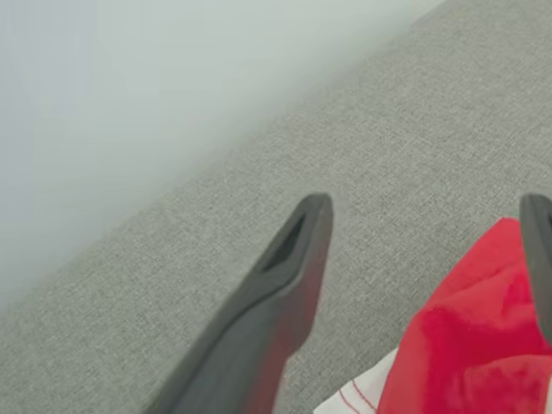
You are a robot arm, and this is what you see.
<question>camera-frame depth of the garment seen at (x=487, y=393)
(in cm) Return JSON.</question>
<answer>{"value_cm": 12.7}</answer>
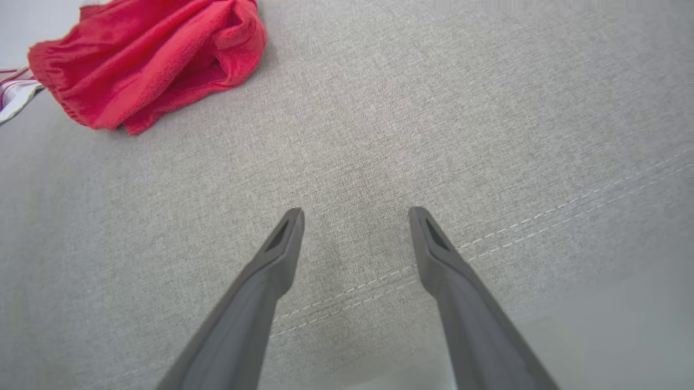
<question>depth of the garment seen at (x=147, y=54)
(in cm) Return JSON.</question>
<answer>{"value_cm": 17.5}</answer>
